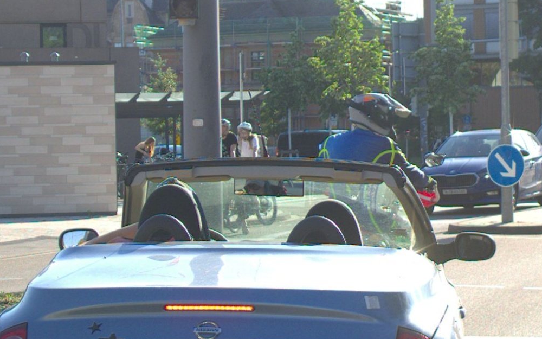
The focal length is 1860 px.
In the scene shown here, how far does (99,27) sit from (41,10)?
2.37 metres

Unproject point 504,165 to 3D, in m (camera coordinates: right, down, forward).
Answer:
(3.33, -0.06, 26.51)

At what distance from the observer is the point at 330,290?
6102mm

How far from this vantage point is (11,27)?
71975 mm

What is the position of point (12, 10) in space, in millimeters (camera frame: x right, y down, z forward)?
(-10041, -6115, 71921)

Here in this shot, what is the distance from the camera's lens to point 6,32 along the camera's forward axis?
71909 mm

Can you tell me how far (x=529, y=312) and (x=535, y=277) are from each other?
134 inches

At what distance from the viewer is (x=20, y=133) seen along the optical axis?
1359 inches

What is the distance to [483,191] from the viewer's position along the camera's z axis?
3161 cm

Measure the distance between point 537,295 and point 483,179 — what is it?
589 inches

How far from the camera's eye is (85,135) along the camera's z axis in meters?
34.7

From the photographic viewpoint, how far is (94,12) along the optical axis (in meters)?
72.6

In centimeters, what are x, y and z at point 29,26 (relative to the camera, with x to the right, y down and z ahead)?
(-938, -550, 7212)

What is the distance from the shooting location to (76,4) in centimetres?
7244

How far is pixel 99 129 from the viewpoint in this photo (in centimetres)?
3479

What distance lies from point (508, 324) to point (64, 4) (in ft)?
194
